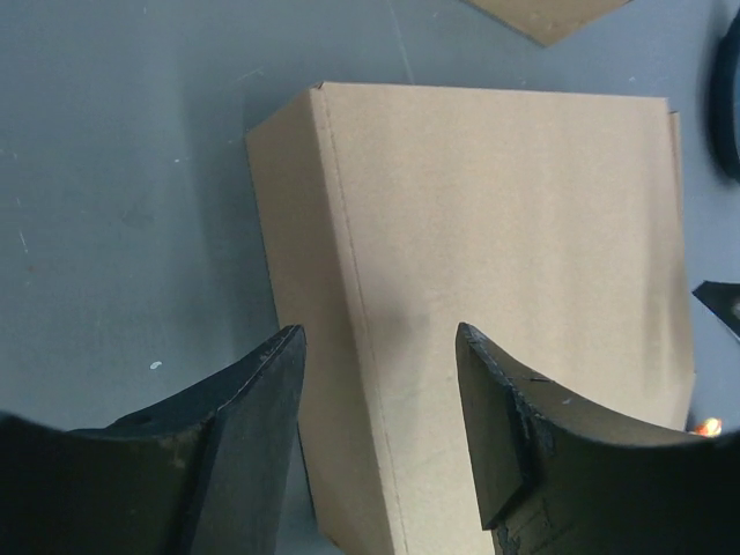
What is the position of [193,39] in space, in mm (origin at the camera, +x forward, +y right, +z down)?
(175, -72, -94)

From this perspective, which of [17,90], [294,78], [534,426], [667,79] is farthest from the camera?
[667,79]

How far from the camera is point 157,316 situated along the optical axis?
0.555 ft

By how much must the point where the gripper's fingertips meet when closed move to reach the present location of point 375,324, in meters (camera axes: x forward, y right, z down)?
(0.005, -0.001, -0.003)

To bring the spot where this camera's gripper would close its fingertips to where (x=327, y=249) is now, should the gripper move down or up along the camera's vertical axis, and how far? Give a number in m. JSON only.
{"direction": "up", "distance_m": 0.029}

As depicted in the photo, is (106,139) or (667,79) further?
(667,79)

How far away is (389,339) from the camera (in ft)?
0.52

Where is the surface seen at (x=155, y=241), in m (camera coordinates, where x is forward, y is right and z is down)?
(0.168, -0.083, -0.014)

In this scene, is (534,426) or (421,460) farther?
(421,460)

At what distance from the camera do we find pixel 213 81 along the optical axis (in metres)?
0.18

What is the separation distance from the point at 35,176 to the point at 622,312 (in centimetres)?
27.6

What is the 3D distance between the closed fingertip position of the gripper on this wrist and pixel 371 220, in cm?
3.9

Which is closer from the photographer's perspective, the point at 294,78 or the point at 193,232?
the point at 193,232

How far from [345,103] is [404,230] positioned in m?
0.05

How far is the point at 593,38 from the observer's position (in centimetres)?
34.8

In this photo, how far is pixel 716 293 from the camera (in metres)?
0.32

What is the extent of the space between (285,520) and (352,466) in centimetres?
5.7

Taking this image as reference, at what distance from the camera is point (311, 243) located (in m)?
0.16

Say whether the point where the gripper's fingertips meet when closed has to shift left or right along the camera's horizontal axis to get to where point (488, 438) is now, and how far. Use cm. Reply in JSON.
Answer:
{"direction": "right", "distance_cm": 2.5}

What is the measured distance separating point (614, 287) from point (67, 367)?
0.26 meters

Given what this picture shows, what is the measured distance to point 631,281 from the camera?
10.15 inches

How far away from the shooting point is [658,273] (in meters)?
0.28

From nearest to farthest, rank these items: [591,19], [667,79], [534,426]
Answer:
[534,426] < [591,19] < [667,79]

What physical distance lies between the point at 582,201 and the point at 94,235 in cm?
21.6

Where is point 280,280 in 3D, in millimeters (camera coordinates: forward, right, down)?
(187, -39, 1)

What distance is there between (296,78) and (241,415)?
165 millimetres

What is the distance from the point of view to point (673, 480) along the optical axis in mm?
43
